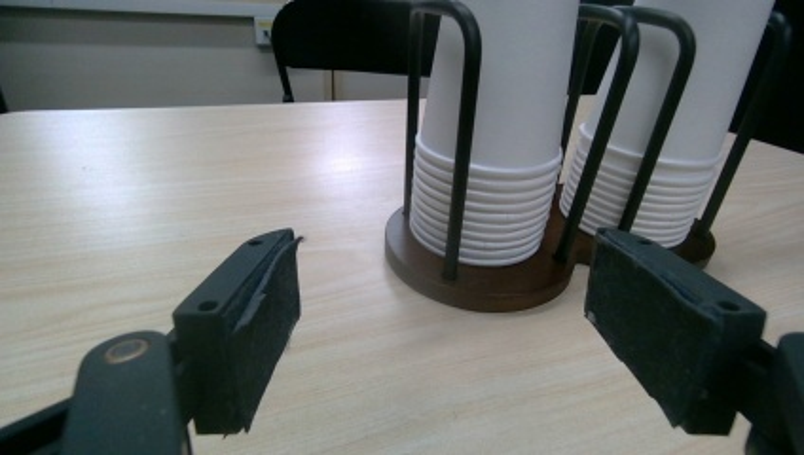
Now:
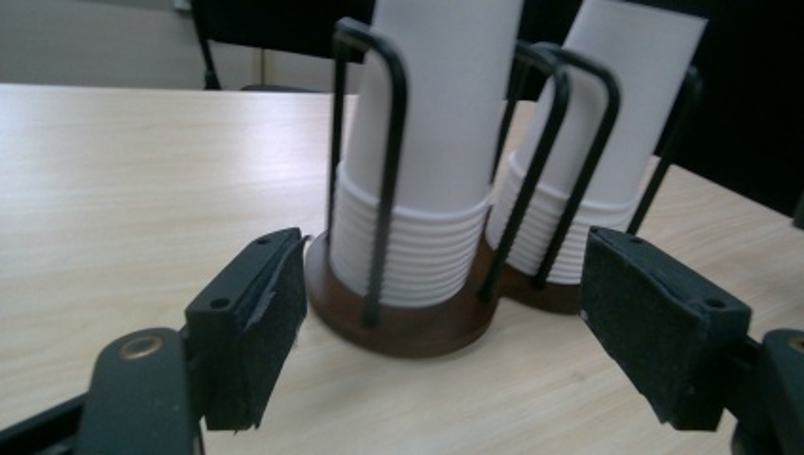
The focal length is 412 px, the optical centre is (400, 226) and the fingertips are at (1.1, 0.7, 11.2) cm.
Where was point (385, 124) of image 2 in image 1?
[461, 83]
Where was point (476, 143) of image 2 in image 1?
[547, 98]
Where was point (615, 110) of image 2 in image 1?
[690, 58]
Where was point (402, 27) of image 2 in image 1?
out of view
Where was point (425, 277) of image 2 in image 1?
[501, 235]
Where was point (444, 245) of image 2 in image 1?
[519, 201]
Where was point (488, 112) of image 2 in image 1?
[557, 67]
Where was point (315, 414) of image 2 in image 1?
[402, 352]
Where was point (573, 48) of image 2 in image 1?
[642, 5]
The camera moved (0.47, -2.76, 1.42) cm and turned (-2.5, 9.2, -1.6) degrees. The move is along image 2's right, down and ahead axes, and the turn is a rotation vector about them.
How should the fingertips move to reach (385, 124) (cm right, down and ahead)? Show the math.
Match in image 1: (461, 83)
Lens distortion: small
With the camera's turn undone = (461, 83) rotated by (2.5, -9.2, 1.6) degrees = (399, 65)
Shift in y = 65 - 124 = -59 px
Pixels from centre = 65 - 226 = -161 px
Depth = (focal length × move down - pixels from centre × move ahead) / shift = (412 × (-2.76) - (-161) × 1.42) / (-59) = (-1137.12 - (-228.62)) / (-59) = -908.5 / (-59) = 15.4 cm
Right of the camera = (x - centre x) × depth / focal length = (385 - 400) × 15.4 / 412 = -0.6 cm
Down from the camera = (y - centre y) × depth / focal length = (124 - 226) × 15.4 / 412 = -3.8 cm
Offset = (right, down, depth) - fingertips = (-0.6, -3.8, 15.4) - (1.1, 0.7, 11.2) = (-1.7, -4.5, 4.2) cm
Between the fingers? no
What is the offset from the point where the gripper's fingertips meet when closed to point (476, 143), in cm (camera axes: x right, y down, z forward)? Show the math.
Match in image 1: (547, 98)
Lens distortion: small
With the camera's turn undone = (547, 98) rotated by (2.5, -9.2, 1.6) degrees = (481, 87)
Shift in y = 87 - 143 = -56 px
Pixels from centre = 87 - 226 = -139 px
Depth = (focal length × move down - pixels from centre × move ahead) / shift = (412 × (-2.76) - (-139) × 1.42) / (-56) = (-1137.12 - (-197.38)) / (-56) = -939.74 / (-56) = 16.8 cm
Right of the camera = (x - centre x) × depth / focal length = (476 - 400) × 16.8 / 412 = 3.1 cm
Down from the camera = (y - centre y) × depth / focal length = (143 - 226) × 16.8 / 412 = -3.4 cm
Offset = (right, down, depth) - fingertips = (3.1, -3.4, 16.8) - (1.1, 0.7, 11.2) = (2.0, -4.1, 5.6) cm
Between the fingers? no
